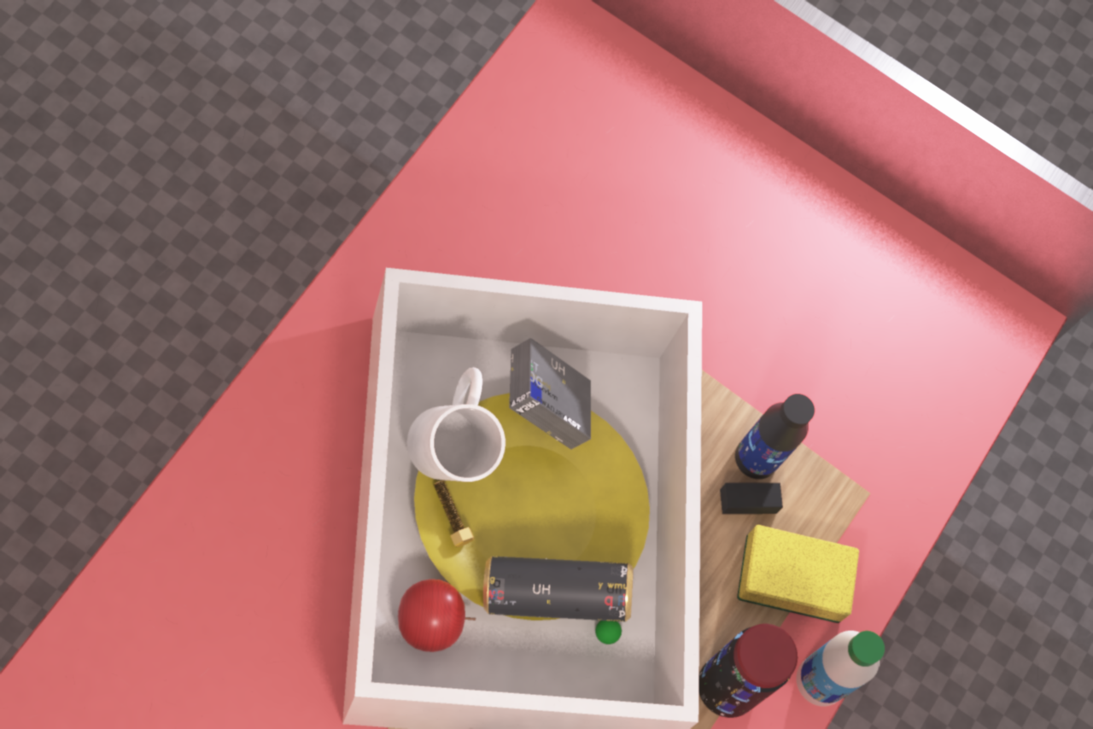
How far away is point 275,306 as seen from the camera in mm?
2681

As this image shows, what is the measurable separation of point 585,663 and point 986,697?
3.180ft

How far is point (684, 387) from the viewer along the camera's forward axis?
188.3 centimetres

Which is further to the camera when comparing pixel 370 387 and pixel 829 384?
pixel 829 384

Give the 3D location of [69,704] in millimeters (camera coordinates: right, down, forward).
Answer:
(-422, 301, 1784)

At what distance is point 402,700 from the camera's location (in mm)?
1718

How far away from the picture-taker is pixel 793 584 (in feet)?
6.266

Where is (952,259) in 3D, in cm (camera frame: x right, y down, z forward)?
(42.6, -11.0, 211.1)

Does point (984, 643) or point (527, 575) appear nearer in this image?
point (527, 575)

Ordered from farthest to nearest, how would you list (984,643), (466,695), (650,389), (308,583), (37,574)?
(984,643)
(37,574)
(650,389)
(308,583)
(466,695)

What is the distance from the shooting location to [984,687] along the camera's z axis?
8.751 ft

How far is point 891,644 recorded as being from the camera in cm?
266.6

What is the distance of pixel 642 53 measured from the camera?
213.4cm

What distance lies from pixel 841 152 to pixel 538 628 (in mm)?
608

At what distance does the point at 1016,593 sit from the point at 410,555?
114.2cm

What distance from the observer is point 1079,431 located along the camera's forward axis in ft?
9.290

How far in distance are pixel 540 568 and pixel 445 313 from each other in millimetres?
269
